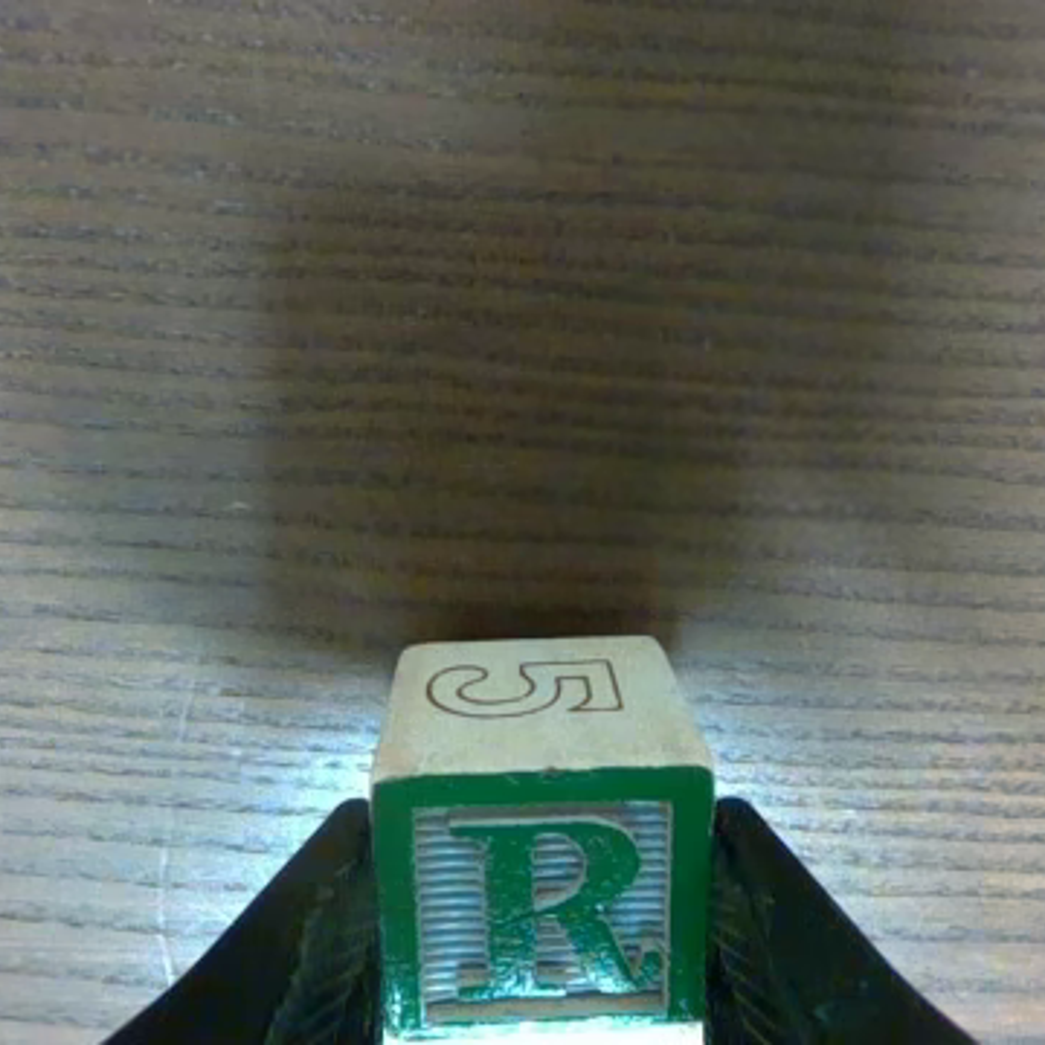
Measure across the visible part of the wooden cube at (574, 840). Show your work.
True size ~ 3.0 cm
Endpoints: (373, 840), (709, 840)
Size in the image = 709 - 373 = 336 px
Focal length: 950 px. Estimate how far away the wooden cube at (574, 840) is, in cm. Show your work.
Depth = focal length * true size / size in the image = 950 * 3.0 / 336 = 8.5 cm
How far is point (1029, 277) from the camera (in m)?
0.109
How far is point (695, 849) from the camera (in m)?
0.083
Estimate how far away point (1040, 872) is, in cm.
12.5
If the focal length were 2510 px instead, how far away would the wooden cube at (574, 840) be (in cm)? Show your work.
Depth = focal length * true size / size in the image = 2510 * 3.0 / 336 = 22.4 cm
